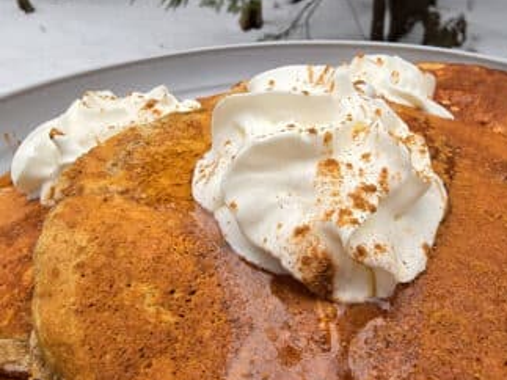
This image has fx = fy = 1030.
### For my lab report, what is the width of the swirl of whipped cream at x=322, y=182 in centimeters? Round it.
6

### Depth estimate for the swirl of whipped cream at x=322, y=182, please. Answer in centimeters. Round it.
24

